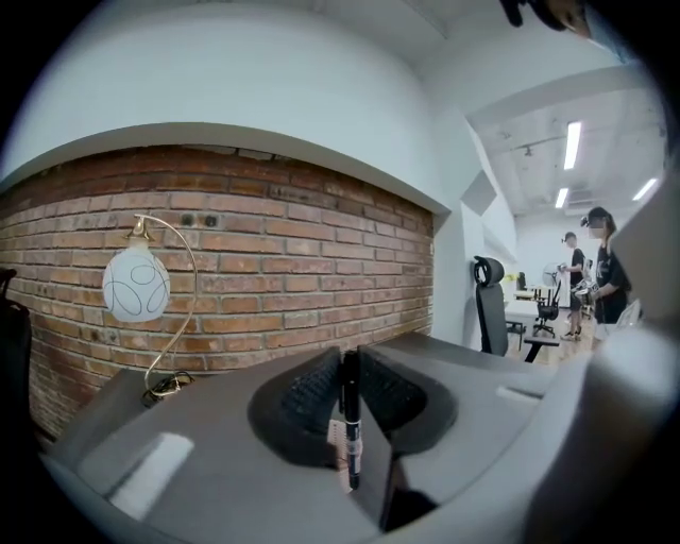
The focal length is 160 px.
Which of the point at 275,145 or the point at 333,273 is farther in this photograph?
the point at 333,273

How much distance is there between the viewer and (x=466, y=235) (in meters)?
0.746

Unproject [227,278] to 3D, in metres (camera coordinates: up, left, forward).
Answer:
(-0.024, 0.319, 0.391)

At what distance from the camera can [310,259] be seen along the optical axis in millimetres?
514

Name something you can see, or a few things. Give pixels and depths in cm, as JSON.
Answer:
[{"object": "black pen", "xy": [349, 415], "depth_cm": 9.7}]

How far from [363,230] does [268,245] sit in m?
0.363

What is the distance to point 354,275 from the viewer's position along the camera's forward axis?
23.56 inches

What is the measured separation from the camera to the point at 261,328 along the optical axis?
17.04 inches

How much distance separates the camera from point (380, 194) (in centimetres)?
67.4

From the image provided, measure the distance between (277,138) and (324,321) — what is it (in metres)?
0.579

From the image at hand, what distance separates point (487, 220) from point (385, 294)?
1429mm

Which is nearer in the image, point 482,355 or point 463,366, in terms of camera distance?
point 463,366

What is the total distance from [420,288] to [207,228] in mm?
933

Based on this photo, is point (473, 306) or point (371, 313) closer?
point (371, 313)

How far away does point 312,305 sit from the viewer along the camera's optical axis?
1.691ft

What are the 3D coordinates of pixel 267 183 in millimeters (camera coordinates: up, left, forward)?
(274, 237, 441)

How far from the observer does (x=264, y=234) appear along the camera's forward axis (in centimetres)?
44.1

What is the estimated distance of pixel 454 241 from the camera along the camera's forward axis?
0.774 m
